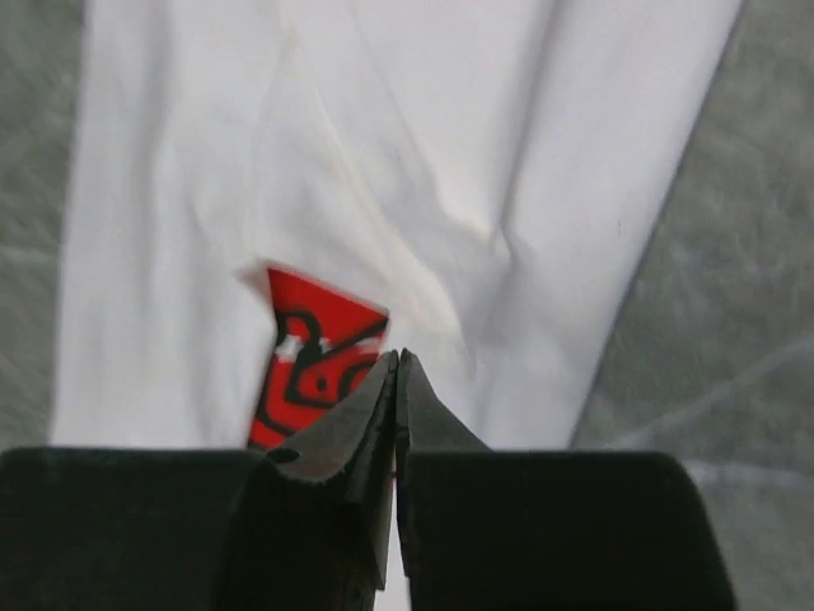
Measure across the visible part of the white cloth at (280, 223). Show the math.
Physical span ≈ 27.2 cm
Opposite edges: (65, 223), (653, 223)
Span in pixels = 653 − 65 = 588 px
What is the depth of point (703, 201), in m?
0.188
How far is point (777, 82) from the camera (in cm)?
17.4
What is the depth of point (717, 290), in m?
0.194
